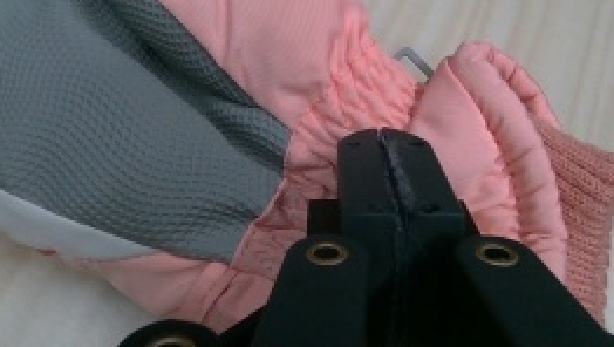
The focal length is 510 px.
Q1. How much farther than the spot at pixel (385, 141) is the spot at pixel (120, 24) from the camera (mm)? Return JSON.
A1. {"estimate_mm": 23}

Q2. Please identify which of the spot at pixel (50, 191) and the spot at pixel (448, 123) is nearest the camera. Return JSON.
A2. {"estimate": "spot at pixel (50, 191)"}

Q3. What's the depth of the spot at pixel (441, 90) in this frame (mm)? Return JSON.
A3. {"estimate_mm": 129}

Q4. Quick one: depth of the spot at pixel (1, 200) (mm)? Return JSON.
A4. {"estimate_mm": 99}

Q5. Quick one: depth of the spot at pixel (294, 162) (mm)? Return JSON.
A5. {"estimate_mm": 117}

